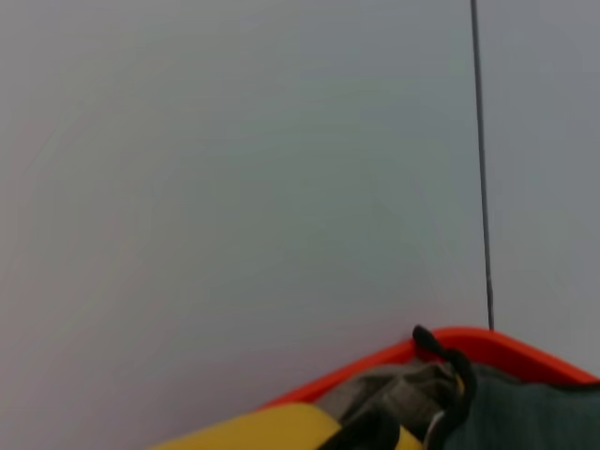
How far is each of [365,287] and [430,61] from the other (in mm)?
155

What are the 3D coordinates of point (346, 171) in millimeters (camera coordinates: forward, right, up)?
(368, 34, 36)

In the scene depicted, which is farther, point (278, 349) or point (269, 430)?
point (278, 349)

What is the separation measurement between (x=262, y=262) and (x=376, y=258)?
0.267ft

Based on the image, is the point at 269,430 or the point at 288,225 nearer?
the point at 269,430

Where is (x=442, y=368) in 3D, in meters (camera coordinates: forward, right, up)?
(0.341, 0.088, -0.084)

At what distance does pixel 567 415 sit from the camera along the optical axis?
288 millimetres

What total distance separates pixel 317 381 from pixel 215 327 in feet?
0.26

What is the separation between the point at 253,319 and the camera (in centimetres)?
36.4

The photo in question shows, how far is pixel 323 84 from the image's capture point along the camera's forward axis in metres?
0.35

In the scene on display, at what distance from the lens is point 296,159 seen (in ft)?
1.16

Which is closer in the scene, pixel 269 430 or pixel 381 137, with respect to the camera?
pixel 269 430

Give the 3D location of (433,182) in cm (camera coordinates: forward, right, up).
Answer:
(39.2, 9.6, 3.1)

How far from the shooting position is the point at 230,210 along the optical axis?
0.34 m

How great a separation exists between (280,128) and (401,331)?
169mm

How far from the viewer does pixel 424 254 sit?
0.40 metres

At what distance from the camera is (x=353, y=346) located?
394 mm

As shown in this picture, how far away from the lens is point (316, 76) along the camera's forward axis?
1.151ft

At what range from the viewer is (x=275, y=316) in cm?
36.9

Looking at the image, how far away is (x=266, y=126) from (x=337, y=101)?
49 millimetres

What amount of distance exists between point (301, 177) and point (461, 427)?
6.63 inches
